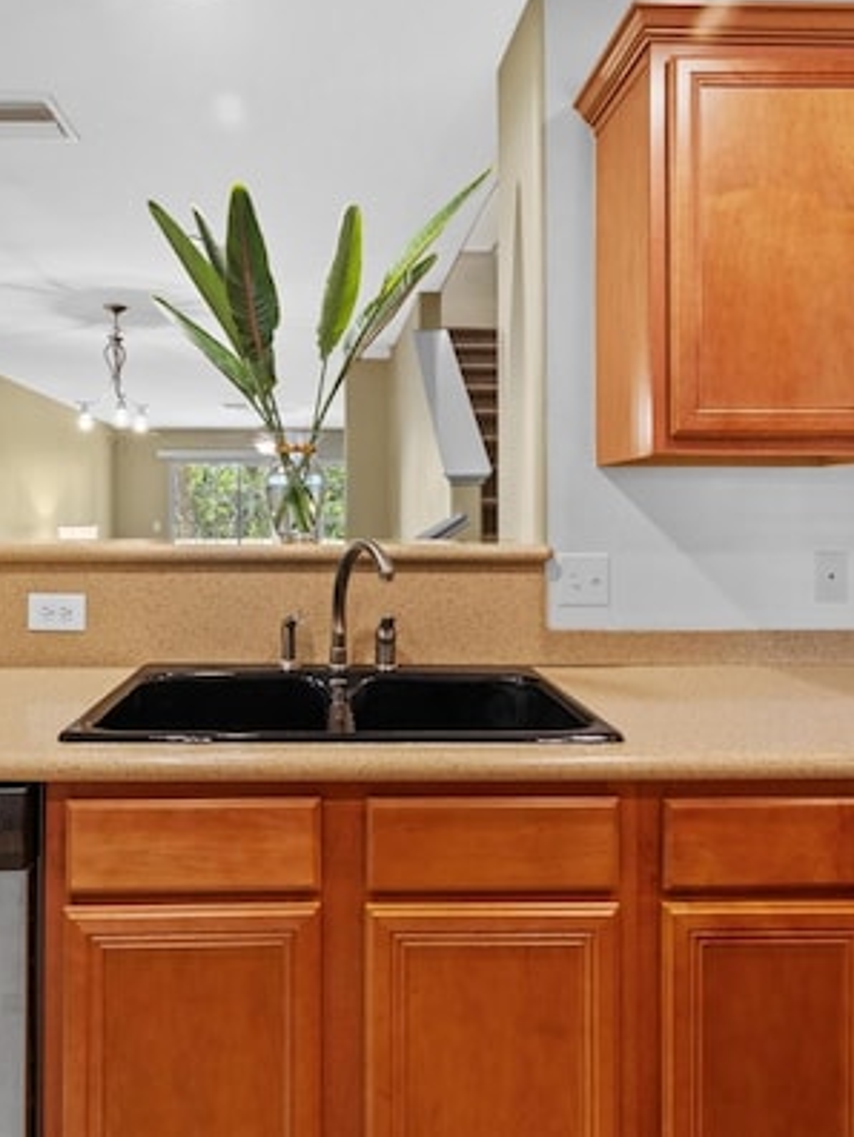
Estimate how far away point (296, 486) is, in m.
2.172
